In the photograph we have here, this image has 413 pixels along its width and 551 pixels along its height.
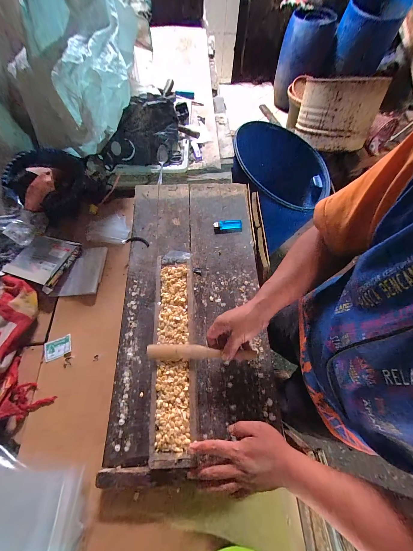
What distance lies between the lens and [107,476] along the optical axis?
1.233 ft

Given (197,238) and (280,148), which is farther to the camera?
(280,148)

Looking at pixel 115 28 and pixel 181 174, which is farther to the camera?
pixel 181 174

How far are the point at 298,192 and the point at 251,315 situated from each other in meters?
1.169

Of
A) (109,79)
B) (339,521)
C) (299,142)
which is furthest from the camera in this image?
(299,142)

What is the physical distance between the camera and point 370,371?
269mm

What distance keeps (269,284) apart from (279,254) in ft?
3.963

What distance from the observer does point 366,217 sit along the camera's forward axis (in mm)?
298

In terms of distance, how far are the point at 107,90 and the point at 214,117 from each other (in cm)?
53.6

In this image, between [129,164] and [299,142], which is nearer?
[129,164]

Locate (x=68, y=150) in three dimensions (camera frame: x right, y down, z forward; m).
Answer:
(-0.471, -0.428, 0.728)

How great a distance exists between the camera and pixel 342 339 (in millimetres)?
310

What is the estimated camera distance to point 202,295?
1.776ft

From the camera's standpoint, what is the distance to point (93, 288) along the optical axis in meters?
0.574

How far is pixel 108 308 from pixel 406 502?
0.611 m

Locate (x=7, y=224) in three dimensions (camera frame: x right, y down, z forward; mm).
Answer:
(-570, -146, 609)

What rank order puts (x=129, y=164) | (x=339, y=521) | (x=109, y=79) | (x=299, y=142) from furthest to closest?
1. (x=299, y=142)
2. (x=129, y=164)
3. (x=109, y=79)
4. (x=339, y=521)

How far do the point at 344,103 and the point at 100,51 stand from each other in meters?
1.674

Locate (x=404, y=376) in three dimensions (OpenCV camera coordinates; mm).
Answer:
(207, 106, 223)

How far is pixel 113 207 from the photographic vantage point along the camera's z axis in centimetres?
71.4

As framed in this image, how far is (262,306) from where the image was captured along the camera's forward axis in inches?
15.43

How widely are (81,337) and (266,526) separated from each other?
1.764 feet

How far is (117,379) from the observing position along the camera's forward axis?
0.461 meters
